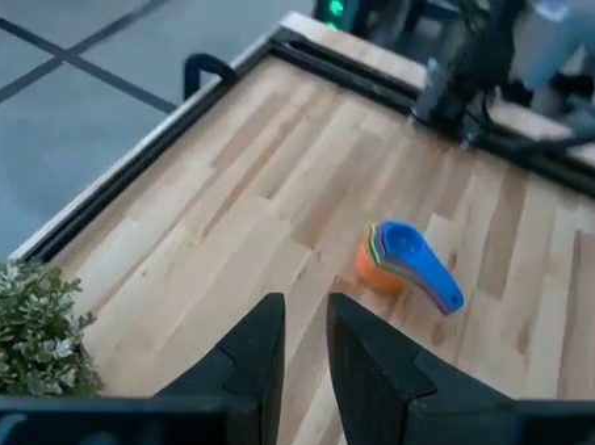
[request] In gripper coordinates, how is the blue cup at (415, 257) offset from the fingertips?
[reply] right 166mm, down 145mm and forward 391mm
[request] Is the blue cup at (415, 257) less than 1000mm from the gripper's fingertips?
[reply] yes
